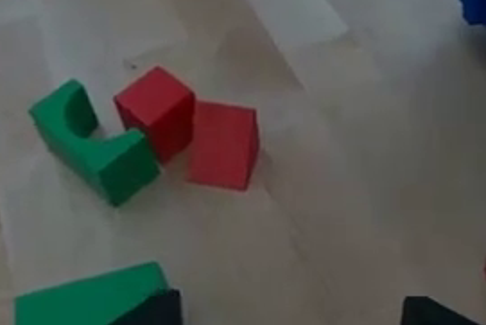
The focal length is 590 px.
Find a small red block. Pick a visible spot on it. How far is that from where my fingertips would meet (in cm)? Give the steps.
Where the fingertips would meet: at (292, 319), depth ≈ 10.9 cm
Small red block: at (225, 148), depth ≈ 28.4 cm
Forward = object depth - fingertip depth = 28.4 - 10.9 = 17.5 cm
Right of the fingertips ≈ -1.6 cm
Down from the fingertips ≈ -5.3 cm
Distance = √(forward² + right² + down²) = √(17.5² + (-1.6)² + (-5.3)²) = 18.4 cm
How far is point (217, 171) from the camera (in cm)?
28.7
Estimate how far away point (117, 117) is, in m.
0.323
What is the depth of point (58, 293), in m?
0.235
